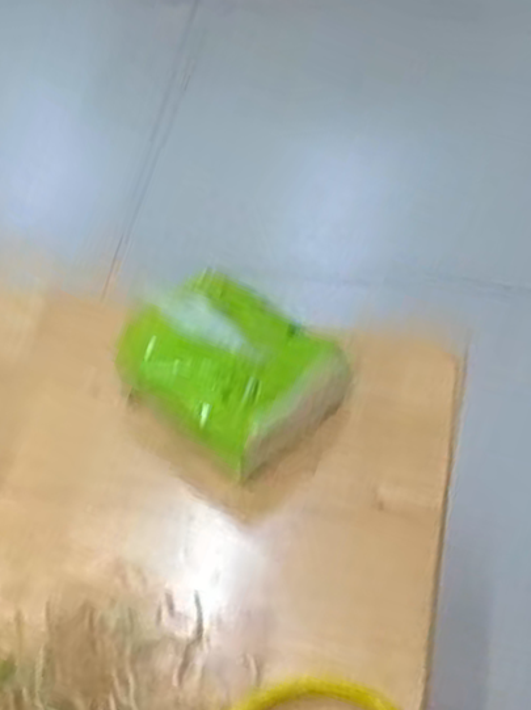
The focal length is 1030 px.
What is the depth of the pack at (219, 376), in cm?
55.5
